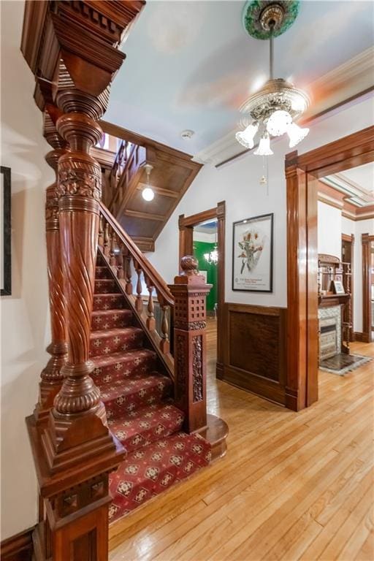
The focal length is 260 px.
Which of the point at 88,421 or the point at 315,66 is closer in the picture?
the point at 88,421

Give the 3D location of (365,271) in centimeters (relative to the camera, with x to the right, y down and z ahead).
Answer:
(391, -20, 567)

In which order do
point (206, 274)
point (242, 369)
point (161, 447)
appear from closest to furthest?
point (161, 447), point (242, 369), point (206, 274)

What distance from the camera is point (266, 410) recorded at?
2.64 meters

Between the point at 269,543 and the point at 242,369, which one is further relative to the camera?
the point at 242,369

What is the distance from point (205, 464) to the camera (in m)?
1.81

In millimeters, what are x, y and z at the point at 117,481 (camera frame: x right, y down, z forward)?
(-398, 1148, 1477)

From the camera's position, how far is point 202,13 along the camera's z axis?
1.59 m

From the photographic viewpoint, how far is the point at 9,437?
3.92ft

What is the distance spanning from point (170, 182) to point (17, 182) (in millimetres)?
3019

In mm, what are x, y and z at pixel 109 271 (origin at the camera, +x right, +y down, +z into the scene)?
(-955, -113, 3207)

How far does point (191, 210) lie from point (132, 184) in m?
0.96

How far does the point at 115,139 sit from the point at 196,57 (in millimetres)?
3825

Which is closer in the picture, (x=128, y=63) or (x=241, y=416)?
(x=128, y=63)

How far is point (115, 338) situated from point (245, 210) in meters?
2.15

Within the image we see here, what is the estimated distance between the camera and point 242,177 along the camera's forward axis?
3.26 metres

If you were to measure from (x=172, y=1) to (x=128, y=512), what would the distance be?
294 cm

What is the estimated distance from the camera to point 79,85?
2.65ft

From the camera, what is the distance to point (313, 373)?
2.74 meters

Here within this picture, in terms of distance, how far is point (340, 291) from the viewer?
15.1ft

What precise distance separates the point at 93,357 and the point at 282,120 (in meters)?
2.34

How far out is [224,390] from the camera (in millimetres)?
3152

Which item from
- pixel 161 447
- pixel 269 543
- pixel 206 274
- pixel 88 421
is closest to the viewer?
pixel 88 421
